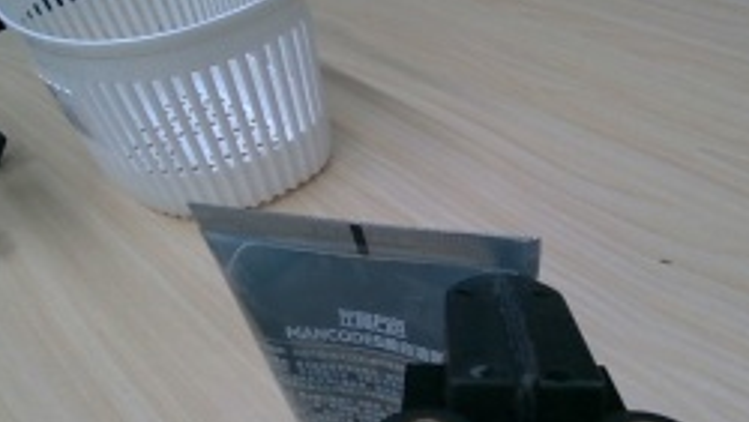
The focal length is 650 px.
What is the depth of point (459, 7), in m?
0.47
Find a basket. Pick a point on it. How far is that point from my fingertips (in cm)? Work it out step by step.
Where the fingertips would meet: pixel (484, 316), depth ≈ 11.2 cm
Basket: pixel (154, 4), depth ≈ 38.3 cm
Forward = object depth − fingertip depth = 38.3 − 11.2 = 27.1 cm
Right of the fingertips ≈ -17.4 cm
Down from the fingertips ≈ -16.9 cm
Total distance = √(forward² + right² + down²) = √(27.1² + (-17.4)² + (-16.9)²) = 36.4 cm
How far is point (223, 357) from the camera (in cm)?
27.3
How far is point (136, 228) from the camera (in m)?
0.34
